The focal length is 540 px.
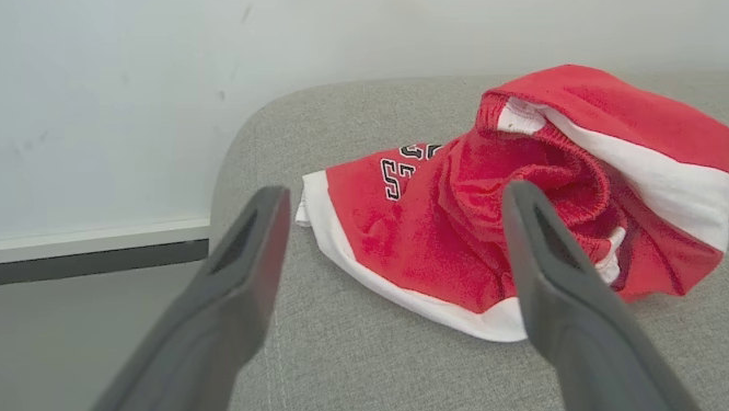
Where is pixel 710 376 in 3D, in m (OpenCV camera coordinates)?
(0.175, 0.087, 0.255)

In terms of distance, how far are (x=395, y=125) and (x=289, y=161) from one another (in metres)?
0.086

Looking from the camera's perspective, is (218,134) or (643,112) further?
(218,134)

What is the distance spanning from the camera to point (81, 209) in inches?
25.83

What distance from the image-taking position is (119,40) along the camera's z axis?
21.17 inches

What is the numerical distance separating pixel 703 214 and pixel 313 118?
0.292 metres

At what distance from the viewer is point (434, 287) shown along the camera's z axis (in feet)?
0.944

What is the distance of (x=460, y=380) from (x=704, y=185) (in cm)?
15.2

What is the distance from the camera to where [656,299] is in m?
0.289

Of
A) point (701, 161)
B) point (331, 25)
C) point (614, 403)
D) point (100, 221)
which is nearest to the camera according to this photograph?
point (614, 403)

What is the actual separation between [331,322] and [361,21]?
378 millimetres

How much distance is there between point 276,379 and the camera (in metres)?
0.295

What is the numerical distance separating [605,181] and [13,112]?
1.869 feet

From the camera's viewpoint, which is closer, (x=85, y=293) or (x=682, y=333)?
(x=682, y=333)

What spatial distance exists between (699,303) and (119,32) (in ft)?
1.773

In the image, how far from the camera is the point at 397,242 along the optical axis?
30.5 cm

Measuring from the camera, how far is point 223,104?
60.6 cm

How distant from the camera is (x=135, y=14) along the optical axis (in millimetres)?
525

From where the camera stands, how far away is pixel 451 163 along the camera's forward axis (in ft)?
0.965

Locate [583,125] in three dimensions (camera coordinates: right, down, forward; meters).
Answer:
(0.107, -0.039, 0.251)

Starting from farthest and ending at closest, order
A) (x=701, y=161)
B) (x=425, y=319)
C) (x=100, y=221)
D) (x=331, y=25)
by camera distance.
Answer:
(x=100, y=221), (x=331, y=25), (x=425, y=319), (x=701, y=161)

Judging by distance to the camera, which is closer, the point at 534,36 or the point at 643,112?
the point at 643,112

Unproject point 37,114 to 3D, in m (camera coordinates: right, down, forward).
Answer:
(-0.332, -0.093, 0.570)
